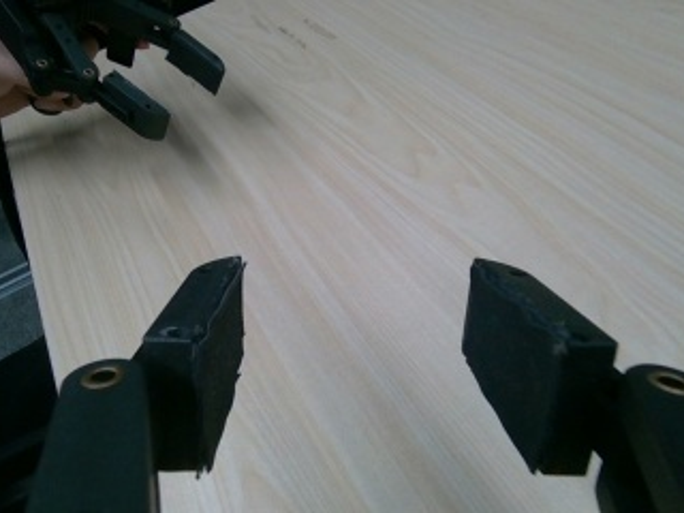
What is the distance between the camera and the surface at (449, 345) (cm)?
Around 22.4 centimetres.
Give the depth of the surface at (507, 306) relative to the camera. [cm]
Around 8.7 centimetres.
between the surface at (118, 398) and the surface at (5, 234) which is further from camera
The surface at (5, 234).
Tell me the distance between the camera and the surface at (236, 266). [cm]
Around 9.6 centimetres.
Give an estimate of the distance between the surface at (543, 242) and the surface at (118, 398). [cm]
Around 23.5 centimetres.
